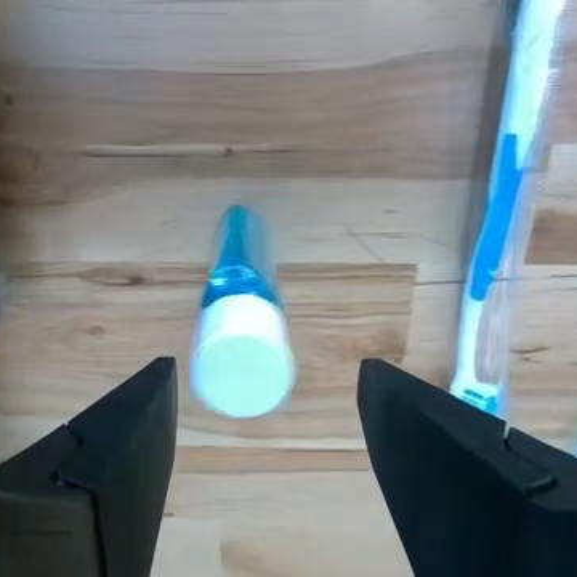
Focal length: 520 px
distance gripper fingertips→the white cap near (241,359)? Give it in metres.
0.009
